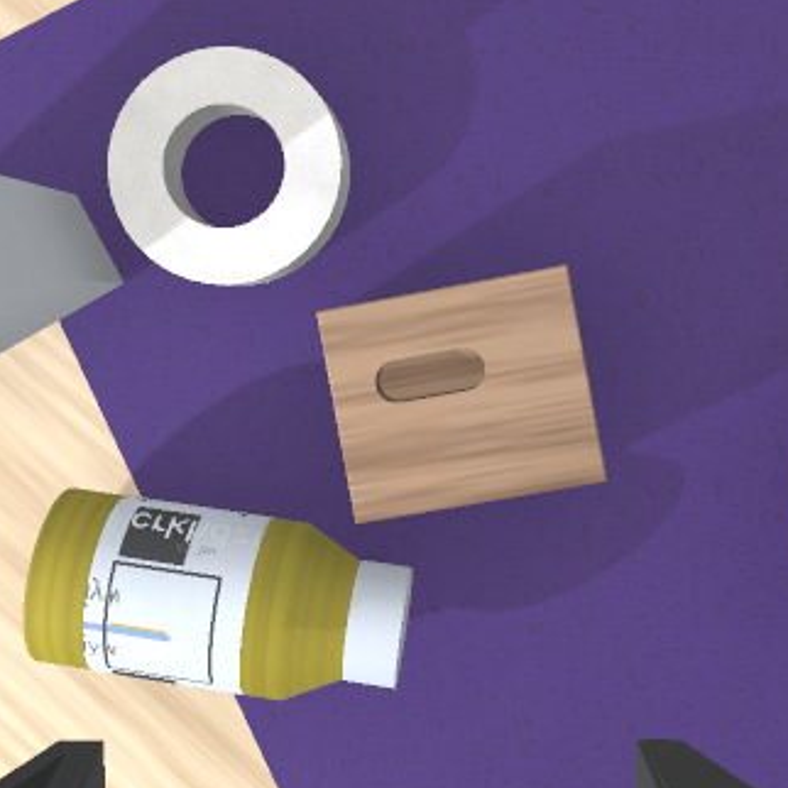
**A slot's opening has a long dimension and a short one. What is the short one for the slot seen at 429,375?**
1.0 centimeters

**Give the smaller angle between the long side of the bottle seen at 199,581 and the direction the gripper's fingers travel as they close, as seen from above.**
7°

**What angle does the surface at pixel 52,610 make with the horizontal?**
8°

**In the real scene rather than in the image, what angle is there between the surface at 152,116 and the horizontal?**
0°

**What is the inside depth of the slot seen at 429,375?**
0.9 centimeters

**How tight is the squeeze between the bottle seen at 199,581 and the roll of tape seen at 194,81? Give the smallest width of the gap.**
5.7 centimeters

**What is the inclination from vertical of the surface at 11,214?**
0°

